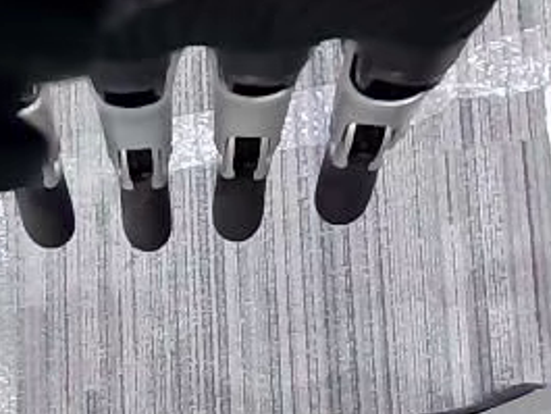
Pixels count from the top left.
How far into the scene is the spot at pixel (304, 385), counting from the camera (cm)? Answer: Its depth is about 56.7 cm.
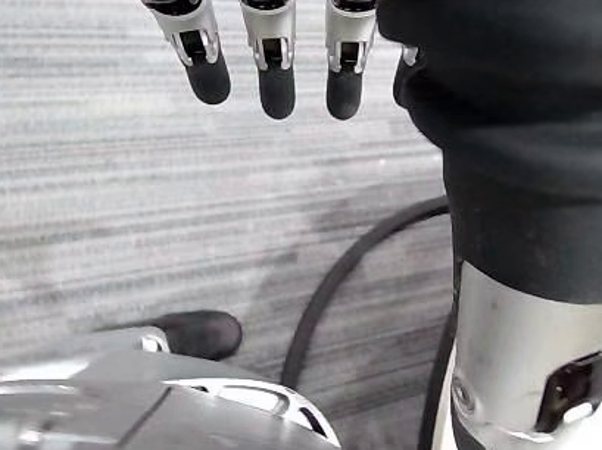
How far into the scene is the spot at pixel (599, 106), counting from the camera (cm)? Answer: Its depth is about 5.3 cm.
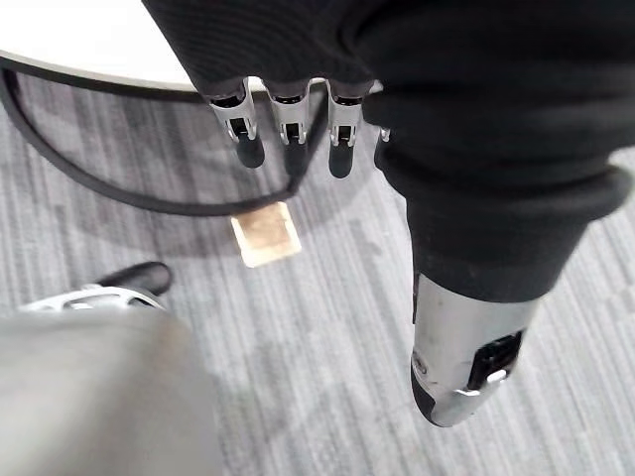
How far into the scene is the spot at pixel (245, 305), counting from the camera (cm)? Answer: Its depth is about 57.1 cm.
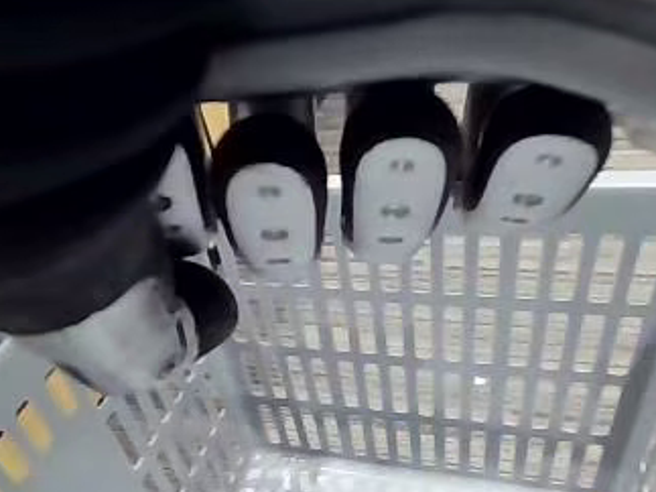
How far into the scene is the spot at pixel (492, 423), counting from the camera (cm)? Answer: Its depth is about 33.8 cm.
